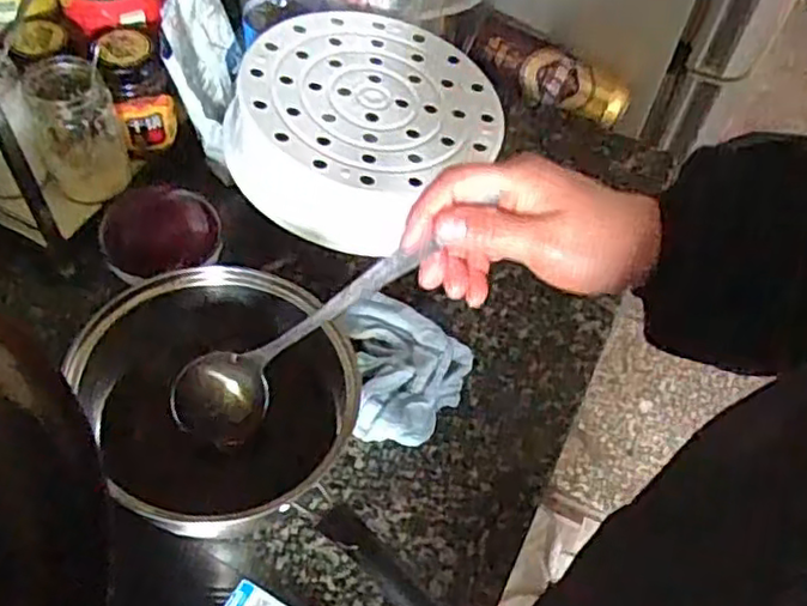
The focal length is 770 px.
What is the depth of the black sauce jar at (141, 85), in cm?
65.3
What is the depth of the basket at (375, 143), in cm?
64.3
